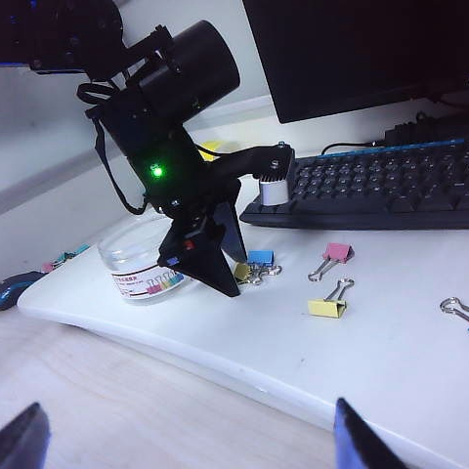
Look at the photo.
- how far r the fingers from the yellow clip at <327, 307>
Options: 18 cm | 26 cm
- 26 cm
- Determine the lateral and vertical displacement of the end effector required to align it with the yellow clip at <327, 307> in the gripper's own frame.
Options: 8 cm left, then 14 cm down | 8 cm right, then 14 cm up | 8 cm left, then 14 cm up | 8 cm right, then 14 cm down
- 8 cm right, then 14 cm down
